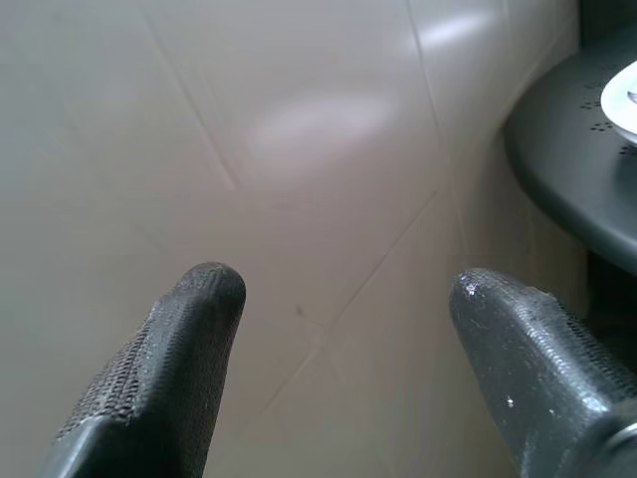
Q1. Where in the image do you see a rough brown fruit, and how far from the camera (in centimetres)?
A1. I don't see a rough brown fruit.

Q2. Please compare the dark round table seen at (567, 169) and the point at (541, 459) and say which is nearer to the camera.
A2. The point at (541, 459).

